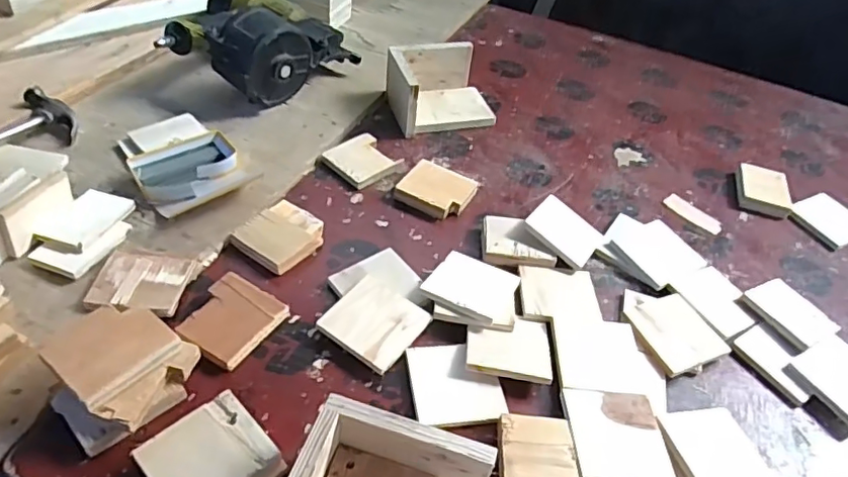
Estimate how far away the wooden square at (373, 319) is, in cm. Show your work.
Edges: (340, 298), (407, 348)
True span ~ 9.0 cm
Apparent span = sqrt((407 - 340)**2 + (348 - 298)**2) = 84 px
Focal length ~ 580 px
Distance from the camera = focal length * true span / apparent span = 580 * 9.0 / 84 = 62.1 cm
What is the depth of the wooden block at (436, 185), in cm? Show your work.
Edges: (402, 177), (467, 205)
True span ~ 9.8 cm
Apparent span = sqrt((467 - 402)**2 + (205 - 177)**2) = 71 px
Distance from the camera = focal length * true span / apparent span = 580 * 9.8 / 71 = 80.1 cm
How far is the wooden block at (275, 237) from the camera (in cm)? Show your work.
Edges: (251, 259), (313, 214)
True span ~ 9.3 cm
Apparent span = sqrt((313 - 251)**2 + (259 - 214)**2) = 77 px
Distance from the camera = focal length * true span / apparent span = 580 * 9.3 / 77 = 70.1 cm
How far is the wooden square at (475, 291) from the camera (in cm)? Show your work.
Edges: (431, 272), (509, 303)
True span ~ 9.7 cm
Apparent span = sqrt((509 - 431)**2 + (303 - 272)**2) = 84 px
Distance from the camera = focal length * true span / apparent span = 580 * 9.7 / 84 = 67.0 cm
